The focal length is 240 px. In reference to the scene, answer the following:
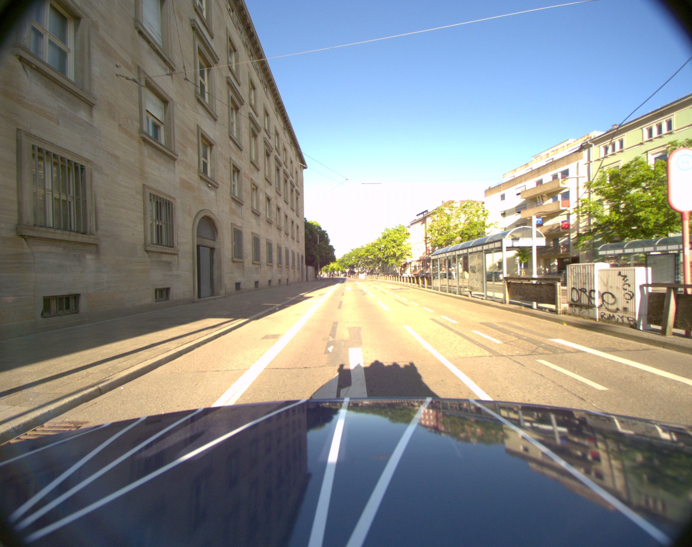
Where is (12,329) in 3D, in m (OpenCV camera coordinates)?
(-7.41, 1.18, 5.38)

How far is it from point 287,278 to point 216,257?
50.1 ft

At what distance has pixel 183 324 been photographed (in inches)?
305

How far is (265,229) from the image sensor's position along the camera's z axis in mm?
21816

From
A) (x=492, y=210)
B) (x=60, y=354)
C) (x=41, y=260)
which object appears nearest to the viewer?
(x=60, y=354)

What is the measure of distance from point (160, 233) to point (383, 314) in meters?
9.83

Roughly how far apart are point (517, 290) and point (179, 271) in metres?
13.7

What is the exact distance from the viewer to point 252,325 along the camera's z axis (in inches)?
330

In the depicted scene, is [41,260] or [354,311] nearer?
[41,260]

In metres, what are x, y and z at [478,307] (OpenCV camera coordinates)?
(5.62, 1.32, 10.40)

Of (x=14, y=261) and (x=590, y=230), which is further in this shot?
(x=590, y=230)

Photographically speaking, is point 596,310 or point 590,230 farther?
point 590,230

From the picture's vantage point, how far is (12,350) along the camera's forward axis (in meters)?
5.05

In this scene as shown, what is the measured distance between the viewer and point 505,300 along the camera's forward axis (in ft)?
31.0

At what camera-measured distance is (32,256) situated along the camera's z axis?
18.8ft

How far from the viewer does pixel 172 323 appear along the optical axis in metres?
7.94

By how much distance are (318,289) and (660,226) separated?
30891mm

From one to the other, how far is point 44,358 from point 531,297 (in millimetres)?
12481

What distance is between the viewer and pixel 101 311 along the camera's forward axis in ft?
23.9

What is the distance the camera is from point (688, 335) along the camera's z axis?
4.43m

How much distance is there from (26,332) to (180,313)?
4089mm

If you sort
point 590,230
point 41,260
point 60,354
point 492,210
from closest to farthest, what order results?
point 60,354
point 41,260
point 590,230
point 492,210

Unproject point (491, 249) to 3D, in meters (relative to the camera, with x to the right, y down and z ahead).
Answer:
(6.08, -1.11, 10.22)
